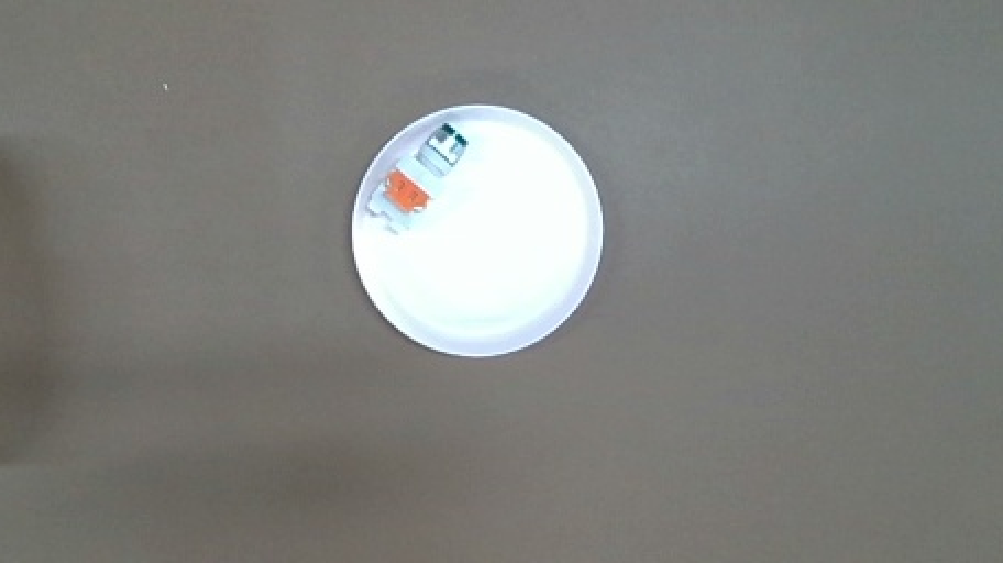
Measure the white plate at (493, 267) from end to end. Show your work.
Physical size ≈ 18.2 cm
Endpoints: (477, 106), (477, 355)
Size in pixels = 355 − 106 = 249 px
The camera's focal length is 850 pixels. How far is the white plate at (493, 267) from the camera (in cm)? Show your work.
Distance = focal length × physical size ÷ size in pixels = 850 × 18.2 ÷ 249 = 62.1 cm
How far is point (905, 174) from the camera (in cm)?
62.7
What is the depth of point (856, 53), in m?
0.618
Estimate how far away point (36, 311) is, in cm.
65.7
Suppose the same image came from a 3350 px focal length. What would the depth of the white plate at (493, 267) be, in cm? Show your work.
Distance = focal length × physical size ÷ size in pixels = 3350 × 18.2 ÷ 249 = 244.9 cm
